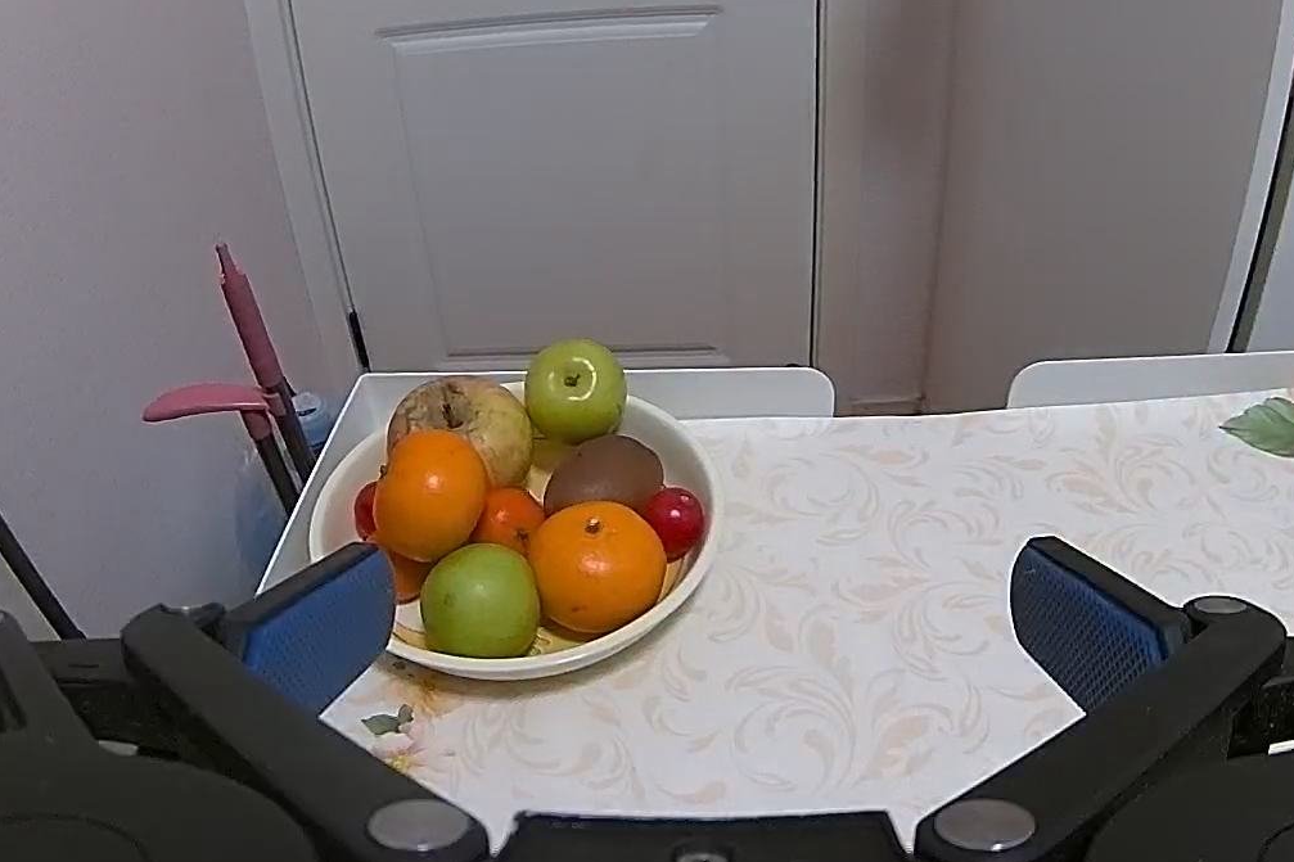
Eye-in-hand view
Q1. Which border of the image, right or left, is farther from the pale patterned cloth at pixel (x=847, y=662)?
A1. left

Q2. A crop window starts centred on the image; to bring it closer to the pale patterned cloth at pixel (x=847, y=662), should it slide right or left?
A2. right

